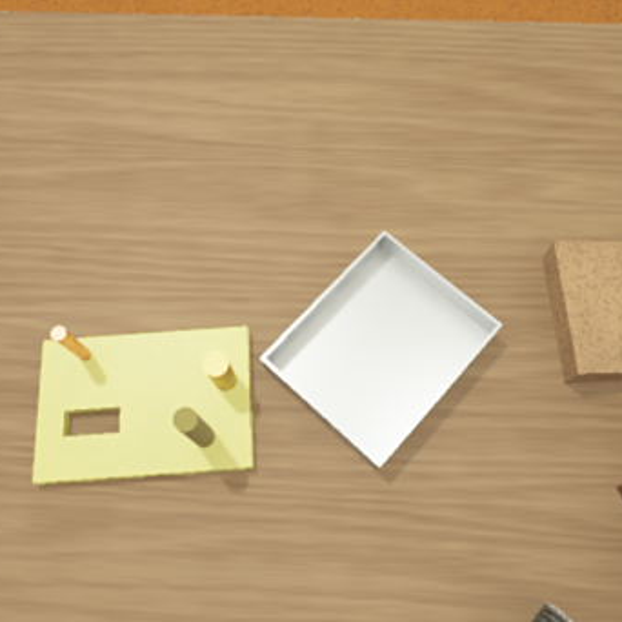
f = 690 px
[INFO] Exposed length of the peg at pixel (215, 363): 0.037 meters
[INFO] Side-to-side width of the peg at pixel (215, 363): 0.014 meters
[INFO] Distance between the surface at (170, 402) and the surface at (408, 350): 0.145 meters
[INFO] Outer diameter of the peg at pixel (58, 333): 0.008 meters
